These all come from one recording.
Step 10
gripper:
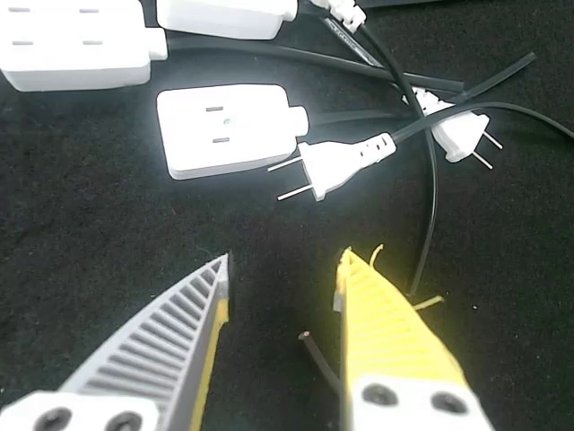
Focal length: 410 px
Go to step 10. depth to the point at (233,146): 150 millimetres
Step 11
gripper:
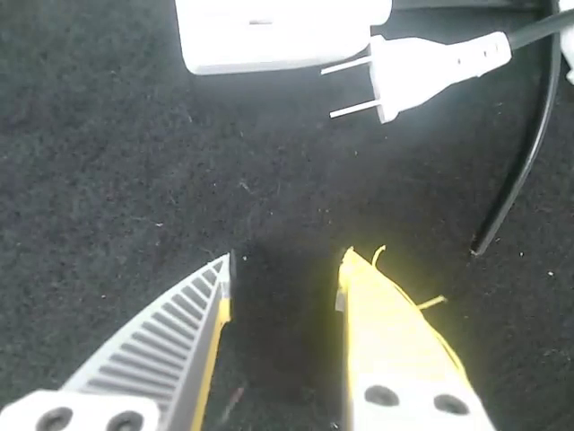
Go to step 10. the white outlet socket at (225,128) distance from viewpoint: 150 millimetres
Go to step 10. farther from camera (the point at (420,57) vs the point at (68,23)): the point at (420,57)
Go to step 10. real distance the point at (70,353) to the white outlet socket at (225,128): 100 millimetres
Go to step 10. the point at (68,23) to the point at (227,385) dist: 144 millimetres
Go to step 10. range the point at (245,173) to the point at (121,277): 63 millimetres
